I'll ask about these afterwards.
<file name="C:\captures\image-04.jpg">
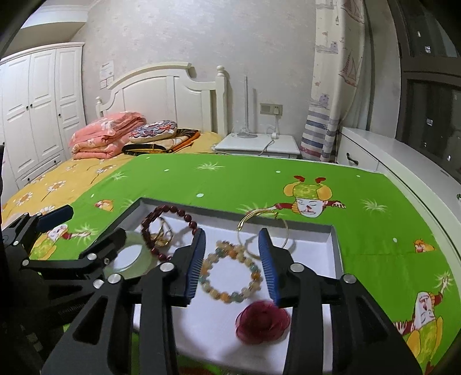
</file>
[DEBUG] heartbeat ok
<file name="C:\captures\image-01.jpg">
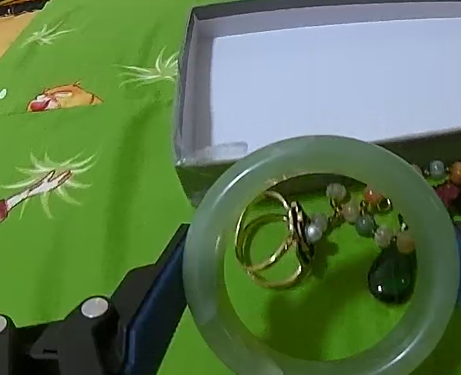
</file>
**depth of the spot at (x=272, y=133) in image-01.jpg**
Along the camera's viewing axis, the spot at (x=272, y=133) in image-01.jpg is 22.3 cm out.

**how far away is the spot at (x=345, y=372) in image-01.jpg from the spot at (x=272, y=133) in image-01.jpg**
The spot at (x=272, y=133) in image-01.jpg and the spot at (x=345, y=372) in image-01.jpg sit about 15.5 cm from each other.

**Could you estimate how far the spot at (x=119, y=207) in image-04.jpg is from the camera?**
Along the camera's viewing axis, the spot at (x=119, y=207) in image-04.jpg is 29.3 cm out.

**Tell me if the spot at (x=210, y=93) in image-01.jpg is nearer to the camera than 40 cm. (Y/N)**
Y.

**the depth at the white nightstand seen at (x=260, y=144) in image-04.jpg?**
The white nightstand seen at (x=260, y=144) in image-04.jpg has a depth from the camera of 110.6 cm.

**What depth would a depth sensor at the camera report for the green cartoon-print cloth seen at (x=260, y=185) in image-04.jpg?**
The green cartoon-print cloth seen at (x=260, y=185) in image-04.jpg sits 35.2 cm from the camera.

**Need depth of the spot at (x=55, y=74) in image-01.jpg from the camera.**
The distance from the camera to the spot at (x=55, y=74) in image-01.jpg is 30.8 cm.

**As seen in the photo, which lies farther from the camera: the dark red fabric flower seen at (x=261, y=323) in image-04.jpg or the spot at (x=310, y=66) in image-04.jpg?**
Ranking the dark red fabric flower seen at (x=261, y=323) in image-04.jpg and the spot at (x=310, y=66) in image-04.jpg by depth, the farther comes out as the spot at (x=310, y=66) in image-04.jpg.

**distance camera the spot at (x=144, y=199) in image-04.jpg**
From the look of it, the spot at (x=144, y=199) in image-04.jpg is 26.5 cm from the camera.

